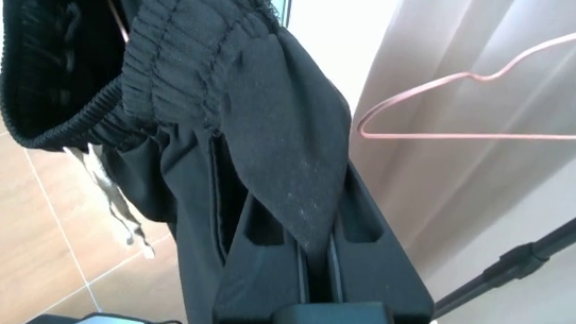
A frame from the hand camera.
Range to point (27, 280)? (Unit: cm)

106.9

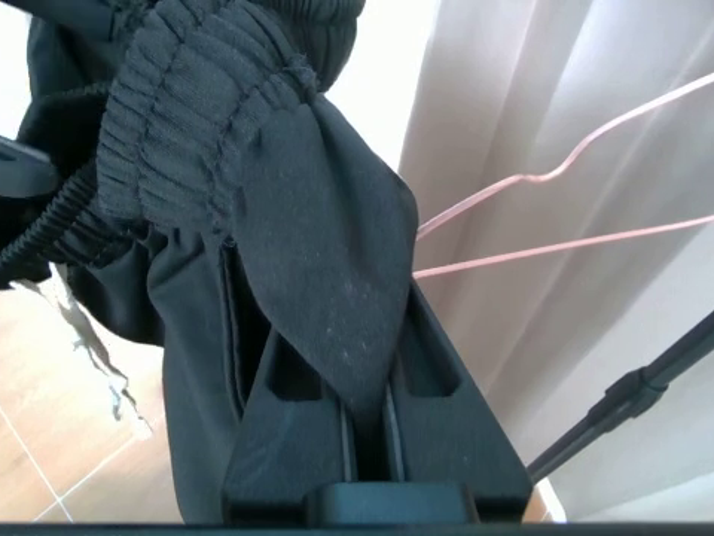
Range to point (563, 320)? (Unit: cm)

83.5

